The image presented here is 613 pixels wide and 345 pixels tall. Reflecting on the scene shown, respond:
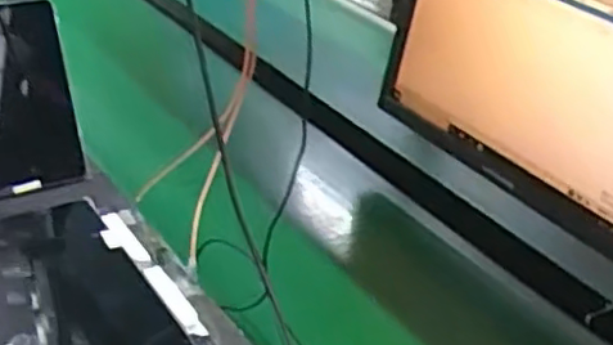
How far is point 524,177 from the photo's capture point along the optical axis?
2.651 feet

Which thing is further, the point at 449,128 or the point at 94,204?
the point at 449,128

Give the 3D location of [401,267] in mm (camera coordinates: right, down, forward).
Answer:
(101, 101, 898)

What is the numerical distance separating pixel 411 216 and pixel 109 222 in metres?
0.348

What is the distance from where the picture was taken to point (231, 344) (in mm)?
590

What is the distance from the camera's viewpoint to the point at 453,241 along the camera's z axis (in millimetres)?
865

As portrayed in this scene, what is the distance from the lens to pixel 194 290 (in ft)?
2.042

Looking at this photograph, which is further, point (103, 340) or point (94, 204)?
point (94, 204)

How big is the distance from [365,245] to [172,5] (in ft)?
1.687

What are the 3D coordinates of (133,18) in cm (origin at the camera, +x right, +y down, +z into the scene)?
(-24.8, -21.9, 117.2)

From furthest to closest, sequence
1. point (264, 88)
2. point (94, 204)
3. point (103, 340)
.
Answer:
point (264, 88), point (94, 204), point (103, 340)

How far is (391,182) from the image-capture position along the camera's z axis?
89.1 centimetres

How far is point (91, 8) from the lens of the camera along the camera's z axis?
3.857ft

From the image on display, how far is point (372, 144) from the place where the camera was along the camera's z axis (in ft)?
3.084

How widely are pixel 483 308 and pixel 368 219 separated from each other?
0.492 ft

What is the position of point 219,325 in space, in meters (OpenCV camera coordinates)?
(-0.064, 0.110, 0.599)

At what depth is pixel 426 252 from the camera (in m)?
0.881

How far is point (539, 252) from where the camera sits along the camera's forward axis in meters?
0.842

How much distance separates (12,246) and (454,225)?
0.454 meters

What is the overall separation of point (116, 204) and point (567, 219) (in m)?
0.407

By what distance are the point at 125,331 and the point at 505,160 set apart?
41.8cm

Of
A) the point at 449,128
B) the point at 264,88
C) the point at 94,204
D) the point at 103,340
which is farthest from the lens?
the point at 264,88

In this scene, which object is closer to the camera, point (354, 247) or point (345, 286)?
point (345, 286)
